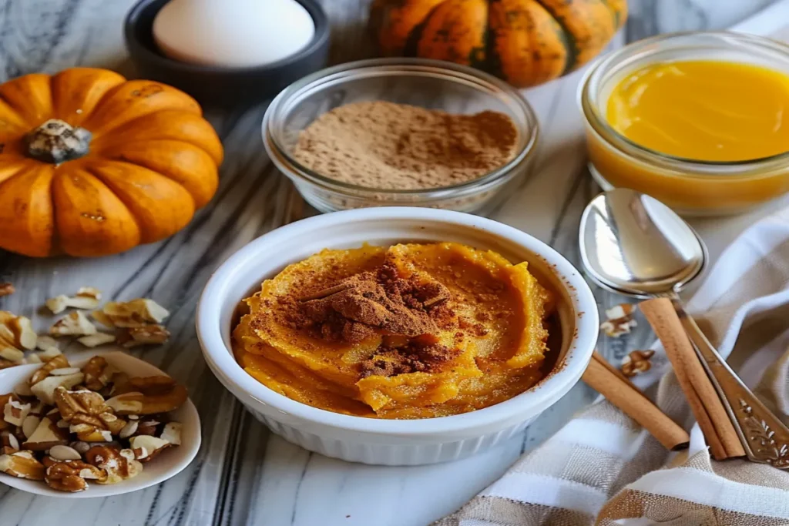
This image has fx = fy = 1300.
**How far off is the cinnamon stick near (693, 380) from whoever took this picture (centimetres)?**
39.6

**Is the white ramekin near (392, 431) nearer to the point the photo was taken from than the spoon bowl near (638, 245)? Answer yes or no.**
yes

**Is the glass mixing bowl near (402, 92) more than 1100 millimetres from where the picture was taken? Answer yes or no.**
no

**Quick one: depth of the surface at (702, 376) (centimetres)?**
39.6

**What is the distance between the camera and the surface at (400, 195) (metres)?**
0.445

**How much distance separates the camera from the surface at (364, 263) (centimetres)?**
41.9

